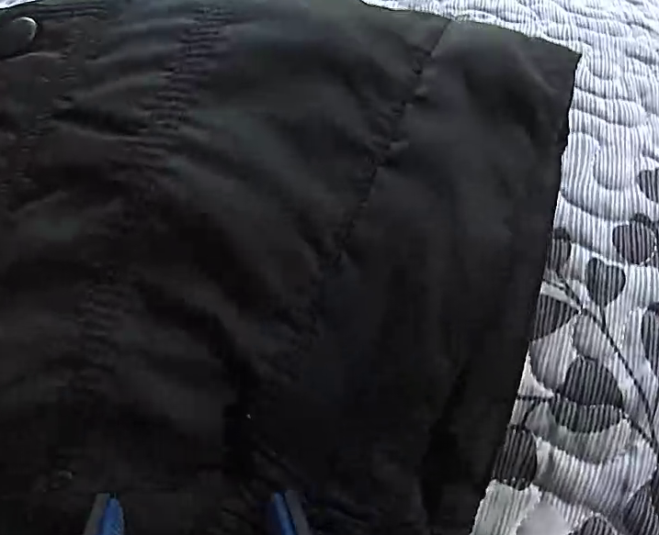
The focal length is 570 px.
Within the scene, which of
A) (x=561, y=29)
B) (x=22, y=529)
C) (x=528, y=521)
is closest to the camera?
(x=22, y=529)

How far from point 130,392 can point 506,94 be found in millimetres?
115

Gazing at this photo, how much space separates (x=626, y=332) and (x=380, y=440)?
0.099 meters

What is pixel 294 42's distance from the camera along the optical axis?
13.9cm

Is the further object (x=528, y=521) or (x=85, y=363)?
(x=528, y=521)

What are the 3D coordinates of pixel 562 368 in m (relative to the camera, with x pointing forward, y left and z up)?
(0.163, -0.074, -0.028)

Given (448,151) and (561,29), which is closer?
(448,151)

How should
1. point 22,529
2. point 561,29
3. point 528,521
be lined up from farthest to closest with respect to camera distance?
point 561,29 > point 528,521 > point 22,529

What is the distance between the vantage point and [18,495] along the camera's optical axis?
0.121 meters

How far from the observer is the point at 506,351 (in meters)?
0.122

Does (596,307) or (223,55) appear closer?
(223,55)

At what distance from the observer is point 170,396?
0.119 m

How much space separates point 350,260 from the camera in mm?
121

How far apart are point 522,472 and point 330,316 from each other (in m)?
0.086

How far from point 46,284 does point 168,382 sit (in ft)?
0.146

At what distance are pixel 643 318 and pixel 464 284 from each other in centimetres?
8.6

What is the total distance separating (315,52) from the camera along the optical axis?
13.7 centimetres

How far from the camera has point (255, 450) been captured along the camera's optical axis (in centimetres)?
11.6

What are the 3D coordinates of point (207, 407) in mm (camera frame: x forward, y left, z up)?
(118, 27, -31)

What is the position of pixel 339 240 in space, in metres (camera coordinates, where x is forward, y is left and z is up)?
(0.122, -0.002, 0.006)

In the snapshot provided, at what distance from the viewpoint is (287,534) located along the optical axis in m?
0.095

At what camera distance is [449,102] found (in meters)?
0.131

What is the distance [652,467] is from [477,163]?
0.104 meters
